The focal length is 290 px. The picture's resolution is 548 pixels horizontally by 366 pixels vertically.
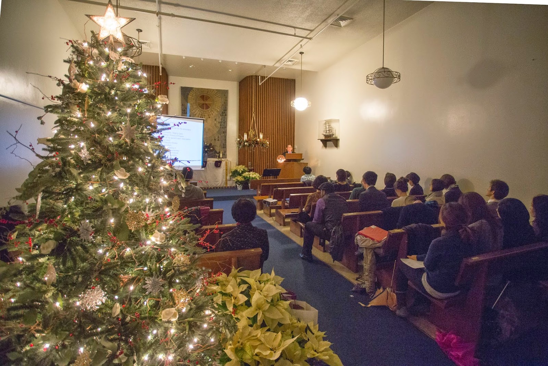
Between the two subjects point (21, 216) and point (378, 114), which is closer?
point (21, 216)

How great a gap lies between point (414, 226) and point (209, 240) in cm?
185

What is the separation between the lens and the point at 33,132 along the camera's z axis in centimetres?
316

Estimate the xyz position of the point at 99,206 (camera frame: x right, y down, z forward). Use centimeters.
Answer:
(-66, 9, 108)

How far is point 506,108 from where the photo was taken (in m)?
3.89

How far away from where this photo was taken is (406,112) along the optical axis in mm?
5543

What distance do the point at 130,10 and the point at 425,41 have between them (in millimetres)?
4997

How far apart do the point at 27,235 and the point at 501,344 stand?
2886 millimetres

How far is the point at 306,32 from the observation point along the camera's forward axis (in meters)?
5.56

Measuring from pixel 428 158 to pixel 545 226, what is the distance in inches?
110

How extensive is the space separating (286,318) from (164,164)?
90 centimetres

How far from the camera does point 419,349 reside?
2.06 metres

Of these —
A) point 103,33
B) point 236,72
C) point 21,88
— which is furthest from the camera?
point 236,72

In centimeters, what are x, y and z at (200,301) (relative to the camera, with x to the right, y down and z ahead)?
(-30, 48, 118)

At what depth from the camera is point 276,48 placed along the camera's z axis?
630cm

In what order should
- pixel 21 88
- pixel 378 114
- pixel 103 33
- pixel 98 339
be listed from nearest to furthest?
pixel 98 339 < pixel 103 33 < pixel 21 88 < pixel 378 114

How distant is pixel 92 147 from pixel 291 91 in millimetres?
9839

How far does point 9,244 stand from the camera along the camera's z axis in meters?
1.02

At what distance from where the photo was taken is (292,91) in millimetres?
10375

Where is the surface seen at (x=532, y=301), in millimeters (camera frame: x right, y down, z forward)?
(1969, 903, 2188)

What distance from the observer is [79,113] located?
47.1 inches

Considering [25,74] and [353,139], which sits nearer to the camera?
[25,74]

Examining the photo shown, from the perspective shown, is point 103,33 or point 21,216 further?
point 103,33
